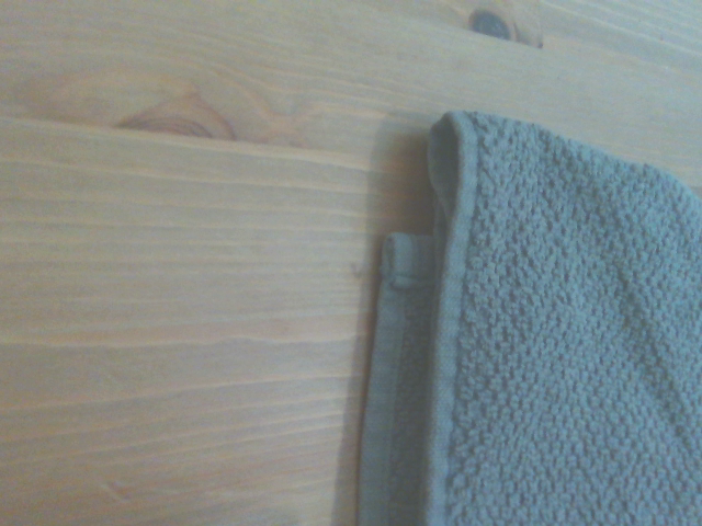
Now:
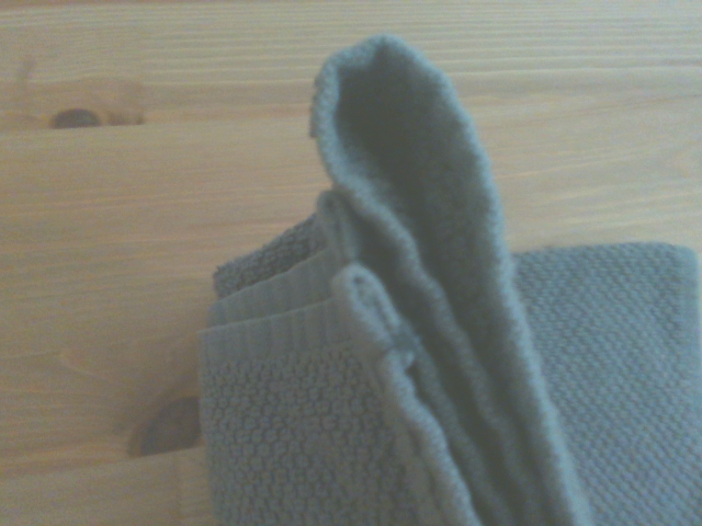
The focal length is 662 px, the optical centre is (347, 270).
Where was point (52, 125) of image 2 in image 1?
[471, 24]
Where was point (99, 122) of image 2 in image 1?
[508, 34]
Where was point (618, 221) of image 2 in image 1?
out of view
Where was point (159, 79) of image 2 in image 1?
[553, 0]
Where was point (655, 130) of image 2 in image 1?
out of view
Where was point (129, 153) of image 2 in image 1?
[532, 80]
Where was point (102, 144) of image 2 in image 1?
[511, 62]
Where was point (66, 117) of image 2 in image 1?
[483, 20]
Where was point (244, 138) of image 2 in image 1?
[611, 87]
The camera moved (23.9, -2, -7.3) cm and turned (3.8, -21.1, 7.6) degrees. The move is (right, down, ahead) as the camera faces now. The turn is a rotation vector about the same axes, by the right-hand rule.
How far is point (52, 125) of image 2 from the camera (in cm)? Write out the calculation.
Same point in image 1: (471, 24)
Lens distortion: small
With the camera's turn undone = (471, 24) rotated by (-3.8, 21.1, -7.6) degrees = (710, 9)
Shift in x = 710 - 52 = 658 px
Pixels from centre = 710 - 347 = 363 px
Depth = (focal length · move right - pixels from centre · move ahead) / shift = (662 · 23.9 - 363 · (-7.3)) / 658 = (15821.8 - (-2649.9)) / 658 = 18471.7 / 658 = 28.1 cm
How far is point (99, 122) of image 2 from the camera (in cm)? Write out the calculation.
Same point in image 1: (508, 34)
Lens distortion: small
With the camera's turn undone = (508, 34) rotated by (-3.8, 21.1, -7.6) degrees = (759, 8)
Shift in x = 759 - 99 = 660 px
Pixels from centre = 759 - 347 = 412 px
Depth = (focal length · move right - pixels from centre · move ahead) / shift = (662 · 23.9 - 412 · (-7.3)) / 660 = (15821.8 - (-3007.6)) / 660 = 18829.4 / 660 = 28.5 cm
